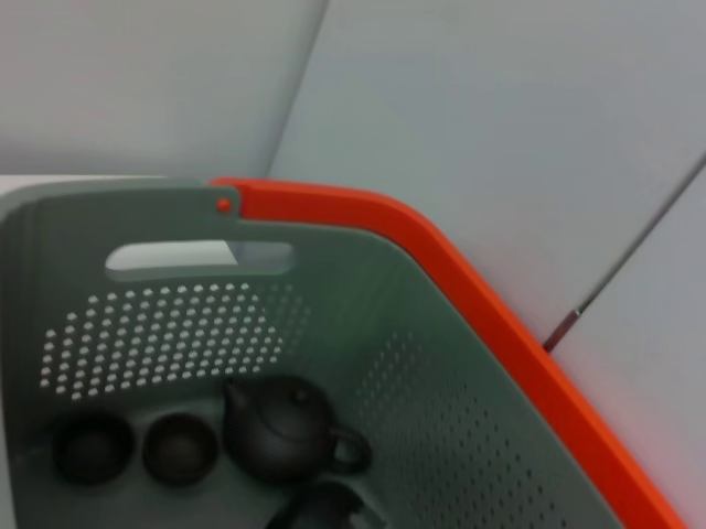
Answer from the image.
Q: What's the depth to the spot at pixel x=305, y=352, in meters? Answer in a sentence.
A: The distance between the lens and the spot at pixel x=305, y=352 is 0.470 m.
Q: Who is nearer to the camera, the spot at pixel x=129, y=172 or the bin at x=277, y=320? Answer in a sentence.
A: Between the spot at pixel x=129, y=172 and the bin at x=277, y=320, the one closer to the camera is the bin at x=277, y=320.
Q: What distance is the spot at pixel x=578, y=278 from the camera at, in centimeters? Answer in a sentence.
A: The distance from the camera to the spot at pixel x=578, y=278 is 35.9 cm.
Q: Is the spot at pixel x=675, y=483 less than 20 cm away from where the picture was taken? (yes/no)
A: No.
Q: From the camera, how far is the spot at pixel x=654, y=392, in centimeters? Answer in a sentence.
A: The distance from the camera to the spot at pixel x=654, y=392 is 32.1 cm.
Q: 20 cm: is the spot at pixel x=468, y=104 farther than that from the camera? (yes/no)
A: Yes.
